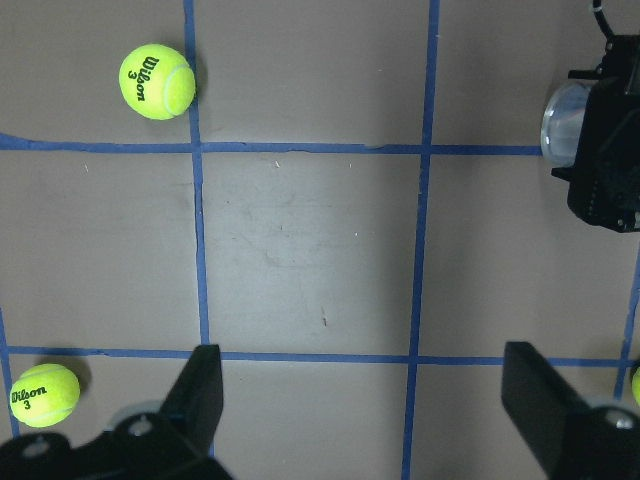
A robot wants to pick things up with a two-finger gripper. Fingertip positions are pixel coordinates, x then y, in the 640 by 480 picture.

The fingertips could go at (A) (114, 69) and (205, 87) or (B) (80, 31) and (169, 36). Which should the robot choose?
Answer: A

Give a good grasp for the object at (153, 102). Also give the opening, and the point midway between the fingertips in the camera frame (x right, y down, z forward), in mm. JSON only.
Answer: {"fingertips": [[153, 129], [169, 35]], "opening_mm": 88, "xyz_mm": [-158, -146, 442]}

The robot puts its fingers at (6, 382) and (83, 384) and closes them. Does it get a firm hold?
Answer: Yes

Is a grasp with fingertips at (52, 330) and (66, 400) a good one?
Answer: No

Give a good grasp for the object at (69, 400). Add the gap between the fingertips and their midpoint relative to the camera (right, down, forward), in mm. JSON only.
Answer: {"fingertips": [[17, 365], [77, 419]], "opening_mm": 87, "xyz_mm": [-308, 170, 512]}

